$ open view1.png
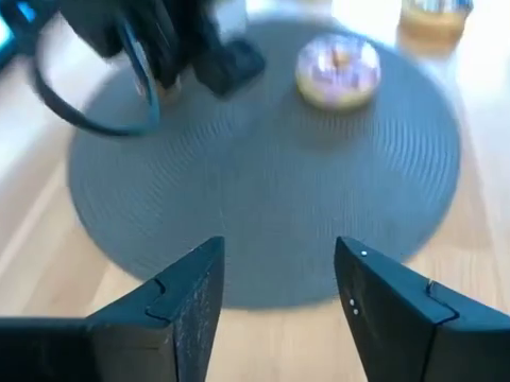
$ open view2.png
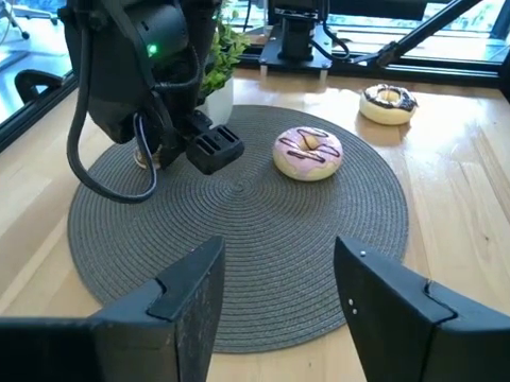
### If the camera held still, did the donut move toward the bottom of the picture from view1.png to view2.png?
yes

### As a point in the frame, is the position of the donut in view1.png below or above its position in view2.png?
above

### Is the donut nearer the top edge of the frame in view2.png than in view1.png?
no

